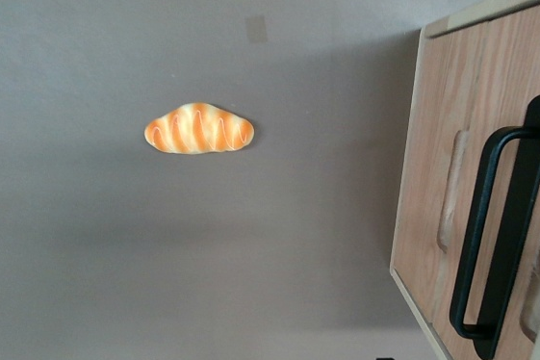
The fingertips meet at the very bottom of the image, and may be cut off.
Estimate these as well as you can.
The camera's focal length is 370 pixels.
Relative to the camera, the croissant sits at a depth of 46.0 cm.
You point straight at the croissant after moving 10.0 cm to the left and 12.4 cm up.
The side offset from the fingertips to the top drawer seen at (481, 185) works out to 14.5 cm to the right.
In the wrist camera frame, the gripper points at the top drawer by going up.
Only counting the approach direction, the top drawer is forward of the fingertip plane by 10.8 cm.
